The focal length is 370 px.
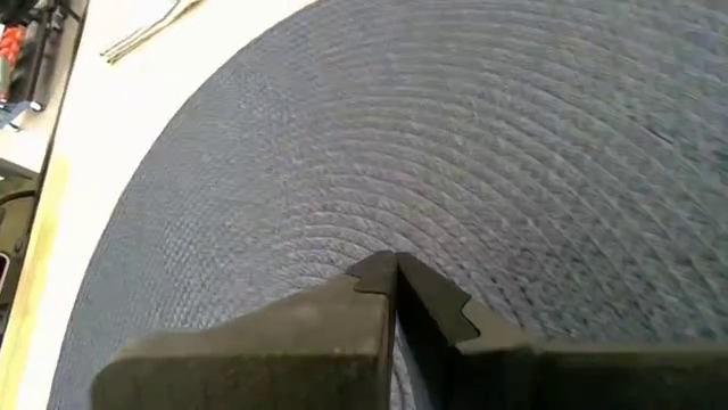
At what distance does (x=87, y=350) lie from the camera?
0.710 ft

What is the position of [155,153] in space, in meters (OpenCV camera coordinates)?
(-0.135, -0.034, 0.238)

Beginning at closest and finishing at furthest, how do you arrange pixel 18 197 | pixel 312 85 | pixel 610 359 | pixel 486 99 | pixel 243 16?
pixel 610 359 < pixel 486 99 < pixel 312 85 < pixel 243 16 < pixel 18 197

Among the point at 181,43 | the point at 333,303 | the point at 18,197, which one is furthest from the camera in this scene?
the point at 18,197

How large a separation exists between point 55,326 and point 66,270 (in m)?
0.038

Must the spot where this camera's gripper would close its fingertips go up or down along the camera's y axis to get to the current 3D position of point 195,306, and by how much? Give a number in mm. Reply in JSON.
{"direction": "down", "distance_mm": 30}

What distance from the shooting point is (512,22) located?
0.428 feet

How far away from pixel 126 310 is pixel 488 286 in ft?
0.651

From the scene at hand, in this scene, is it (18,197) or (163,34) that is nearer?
(163,34)

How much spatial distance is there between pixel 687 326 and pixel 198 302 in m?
0.181

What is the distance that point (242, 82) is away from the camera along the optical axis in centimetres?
20.6

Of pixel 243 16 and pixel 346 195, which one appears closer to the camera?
pixel 346 195

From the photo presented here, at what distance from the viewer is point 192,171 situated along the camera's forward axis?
0.209 meters

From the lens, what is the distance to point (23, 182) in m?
0.346

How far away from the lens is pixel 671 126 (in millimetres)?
98

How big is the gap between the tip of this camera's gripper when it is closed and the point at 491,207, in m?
0.036

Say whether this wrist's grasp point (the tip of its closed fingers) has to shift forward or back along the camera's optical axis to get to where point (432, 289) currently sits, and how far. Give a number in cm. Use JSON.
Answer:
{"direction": "back", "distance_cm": 3.1}

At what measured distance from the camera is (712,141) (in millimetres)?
93

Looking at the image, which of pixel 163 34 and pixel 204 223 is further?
pixel 163 34

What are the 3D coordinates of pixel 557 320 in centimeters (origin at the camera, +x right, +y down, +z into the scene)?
(5.3, 3.1, 10.0)

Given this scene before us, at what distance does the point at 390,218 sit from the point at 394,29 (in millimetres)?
84

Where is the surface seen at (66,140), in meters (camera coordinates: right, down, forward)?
(-0.269, -0.059, 0.331)

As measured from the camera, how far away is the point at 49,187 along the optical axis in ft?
1.056

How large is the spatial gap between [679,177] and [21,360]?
385 millimetres

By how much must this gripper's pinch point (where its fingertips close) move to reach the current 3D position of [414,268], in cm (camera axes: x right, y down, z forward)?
(0.2, -0.3, -1.8)

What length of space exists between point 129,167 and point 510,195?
25.2 cm

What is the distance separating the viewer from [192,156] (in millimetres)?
213
